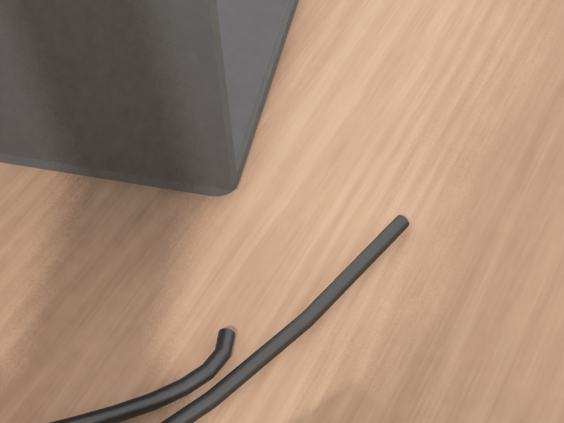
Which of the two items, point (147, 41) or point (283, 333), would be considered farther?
point (283, 333)

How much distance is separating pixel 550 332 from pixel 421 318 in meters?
0.049

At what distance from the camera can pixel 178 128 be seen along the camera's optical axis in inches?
19.16

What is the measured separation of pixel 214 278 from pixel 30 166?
0.328ft

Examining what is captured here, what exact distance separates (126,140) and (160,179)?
2.9cm

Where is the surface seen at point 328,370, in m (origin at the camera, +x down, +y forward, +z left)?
(0.059, 0.466, -0.017)

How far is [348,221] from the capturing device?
51.9 cm

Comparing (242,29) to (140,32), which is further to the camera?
(242,29)

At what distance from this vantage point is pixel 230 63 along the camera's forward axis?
57.0cm

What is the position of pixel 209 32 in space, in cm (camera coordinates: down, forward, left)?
(-6.1, 43.0, 2.5)

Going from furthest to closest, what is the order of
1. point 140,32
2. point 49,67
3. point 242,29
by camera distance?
point 242,29 > point 49,67 > point 140,32

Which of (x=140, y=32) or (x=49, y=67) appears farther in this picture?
(x=49, y=67)

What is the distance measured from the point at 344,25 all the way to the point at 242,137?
0.106m

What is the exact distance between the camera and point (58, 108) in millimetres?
491

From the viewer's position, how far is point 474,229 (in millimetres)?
517

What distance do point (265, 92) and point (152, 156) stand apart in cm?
7.7

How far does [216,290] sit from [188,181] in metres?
0.053

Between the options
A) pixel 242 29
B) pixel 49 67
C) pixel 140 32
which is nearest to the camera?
pixel 140 32

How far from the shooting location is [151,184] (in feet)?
1.731

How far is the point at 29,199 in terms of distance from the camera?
1.722ft

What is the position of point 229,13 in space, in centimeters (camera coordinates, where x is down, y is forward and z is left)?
(-9.3, 59.6, 2.5)

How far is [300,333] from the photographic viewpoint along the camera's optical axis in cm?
47.3

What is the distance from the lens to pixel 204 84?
457mm
